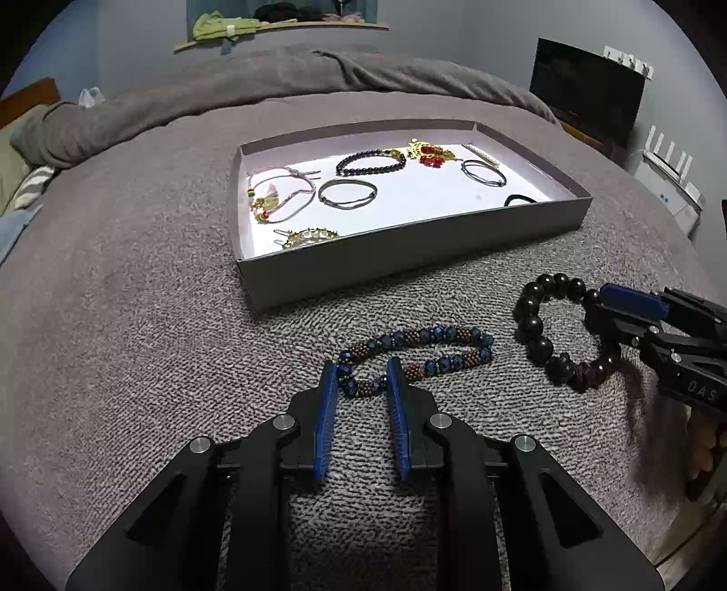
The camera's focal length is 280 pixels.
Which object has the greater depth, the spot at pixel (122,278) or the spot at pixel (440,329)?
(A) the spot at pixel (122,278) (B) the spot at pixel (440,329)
A
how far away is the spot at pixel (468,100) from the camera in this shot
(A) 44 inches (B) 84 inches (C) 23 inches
C
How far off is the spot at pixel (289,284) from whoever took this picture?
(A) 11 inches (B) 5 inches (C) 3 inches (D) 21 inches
B
